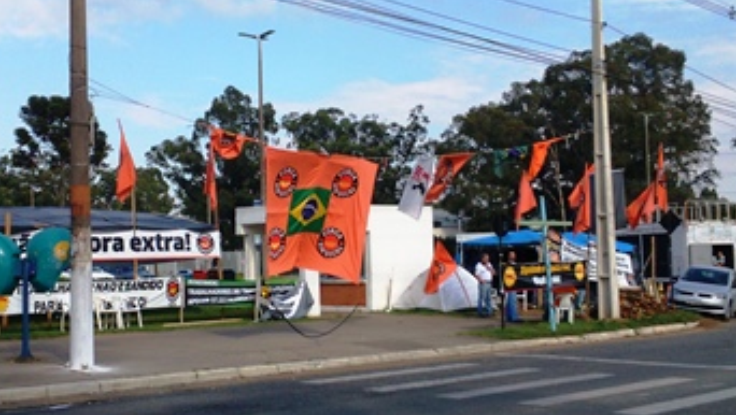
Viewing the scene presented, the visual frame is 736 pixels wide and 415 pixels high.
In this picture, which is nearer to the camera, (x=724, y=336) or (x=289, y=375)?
(x=289, y=375)

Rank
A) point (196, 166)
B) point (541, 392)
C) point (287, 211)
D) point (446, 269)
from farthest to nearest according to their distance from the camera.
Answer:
point (196, 166) > point (446, 269) > point (287, 211) > point (541, 392)

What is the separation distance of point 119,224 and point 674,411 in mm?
20347

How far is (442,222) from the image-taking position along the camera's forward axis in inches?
1807

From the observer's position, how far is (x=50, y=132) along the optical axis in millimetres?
58192

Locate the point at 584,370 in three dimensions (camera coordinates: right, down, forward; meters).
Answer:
(3.43, 2.60, 16.54)

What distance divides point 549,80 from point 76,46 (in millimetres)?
58457

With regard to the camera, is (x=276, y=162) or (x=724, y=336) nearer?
(x=276, y=162)

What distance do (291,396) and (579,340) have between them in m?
11.5

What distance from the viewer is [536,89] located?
71525mm

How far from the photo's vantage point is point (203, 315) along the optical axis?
26446 mm

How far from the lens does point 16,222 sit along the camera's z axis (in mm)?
26707

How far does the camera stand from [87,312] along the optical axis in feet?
51.2

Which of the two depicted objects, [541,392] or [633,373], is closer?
[541,392]

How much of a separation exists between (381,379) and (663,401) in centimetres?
423

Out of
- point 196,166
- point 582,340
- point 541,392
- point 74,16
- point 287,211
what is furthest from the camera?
point 196,166

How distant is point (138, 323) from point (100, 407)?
11.3 m

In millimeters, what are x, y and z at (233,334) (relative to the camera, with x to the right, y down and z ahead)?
(-2929, 2759, 22109)

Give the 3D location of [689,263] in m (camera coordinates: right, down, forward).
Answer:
(16.89, 2.93, 54.90)

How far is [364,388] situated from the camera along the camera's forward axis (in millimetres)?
14161

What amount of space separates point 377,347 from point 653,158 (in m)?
56.8

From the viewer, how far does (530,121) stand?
70.4 m

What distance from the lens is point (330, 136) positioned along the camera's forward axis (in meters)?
64.9
